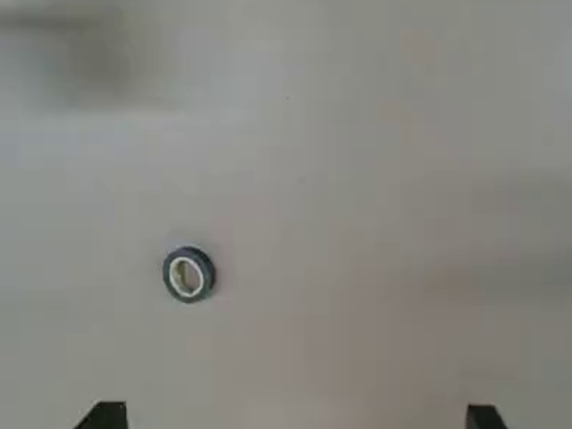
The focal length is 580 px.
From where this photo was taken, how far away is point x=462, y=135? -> 0.552m.
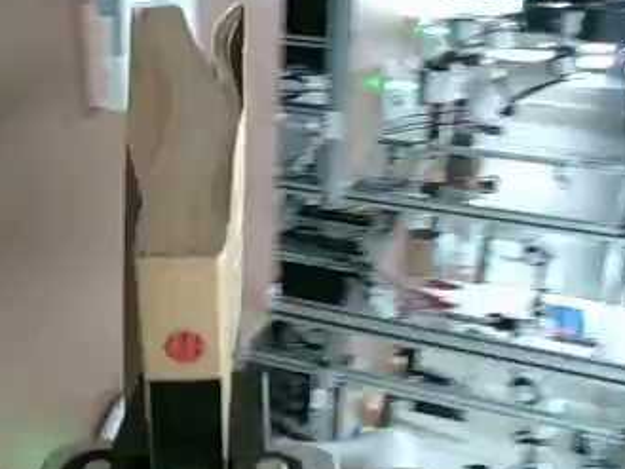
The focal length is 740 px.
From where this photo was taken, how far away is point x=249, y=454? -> 0.119m.
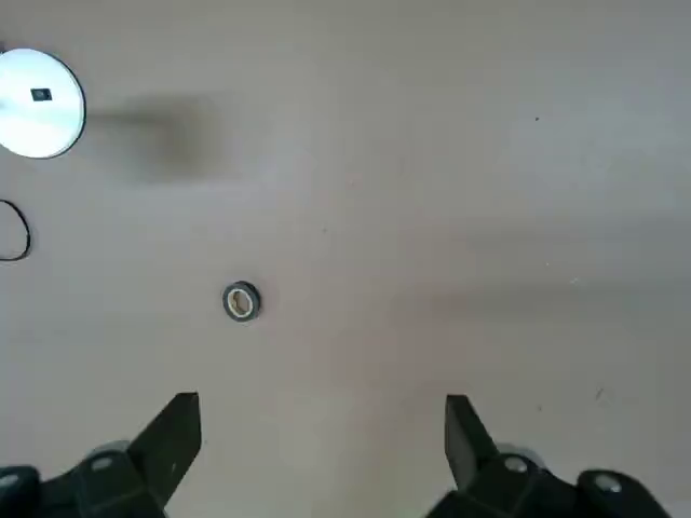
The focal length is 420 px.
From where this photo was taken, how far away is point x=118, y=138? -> 0.570m.
